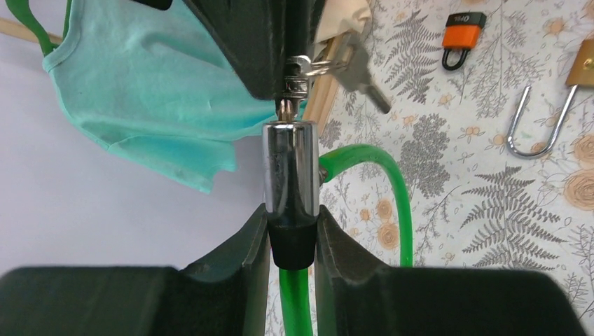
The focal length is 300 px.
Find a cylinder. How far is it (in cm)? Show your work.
Location: (291, 178)
Edge pixels: (290, 122), (293, 227)
Apparent size = √((293 - 290)² + (227 - 122)²) = 105 px
Real size ≈ 3.9 cm
Distance = focal length · real size / apparent size = 300 · 3.9 / 105 = 11.1 cm
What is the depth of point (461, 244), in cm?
37.6
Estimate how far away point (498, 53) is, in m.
0.372
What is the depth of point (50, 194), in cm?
51.6
